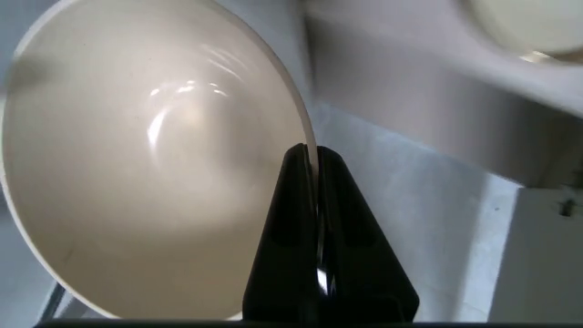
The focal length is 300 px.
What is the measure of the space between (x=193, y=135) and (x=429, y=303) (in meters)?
0.652

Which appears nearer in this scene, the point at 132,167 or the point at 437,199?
the point at 132,167

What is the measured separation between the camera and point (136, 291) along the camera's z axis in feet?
0.510

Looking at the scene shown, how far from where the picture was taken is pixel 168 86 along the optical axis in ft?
0.588

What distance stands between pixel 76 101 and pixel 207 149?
7.6cm

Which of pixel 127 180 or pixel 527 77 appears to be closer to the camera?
pixel 127 180

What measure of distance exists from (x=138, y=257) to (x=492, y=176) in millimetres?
690

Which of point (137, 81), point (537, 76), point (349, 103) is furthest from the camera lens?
point (349, 103)

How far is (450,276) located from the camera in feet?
2.067

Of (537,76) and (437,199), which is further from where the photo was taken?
(437,199)

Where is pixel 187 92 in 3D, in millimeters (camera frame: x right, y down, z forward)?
(-62, -43, 181)

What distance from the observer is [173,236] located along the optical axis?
182 millimetres

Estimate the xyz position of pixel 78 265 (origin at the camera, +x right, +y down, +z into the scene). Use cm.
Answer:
(-11.0, 5.3, 15.6)

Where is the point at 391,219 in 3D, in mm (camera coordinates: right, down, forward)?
(222, 122, 656)

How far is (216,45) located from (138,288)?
5.25 inches

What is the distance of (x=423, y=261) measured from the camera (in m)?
0.640

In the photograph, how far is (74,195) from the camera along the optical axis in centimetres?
17.1

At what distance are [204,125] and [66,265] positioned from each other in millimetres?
103

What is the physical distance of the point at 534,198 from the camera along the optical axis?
18.38 inches

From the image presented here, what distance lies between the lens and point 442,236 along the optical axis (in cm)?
63.7

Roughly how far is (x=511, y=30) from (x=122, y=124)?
31.1 cm

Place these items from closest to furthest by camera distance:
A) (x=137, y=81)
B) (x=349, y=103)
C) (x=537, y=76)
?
(x=137, y=81) → (x=537, y=76) → (x=349, y=103)

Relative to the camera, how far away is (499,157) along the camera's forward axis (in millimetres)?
525
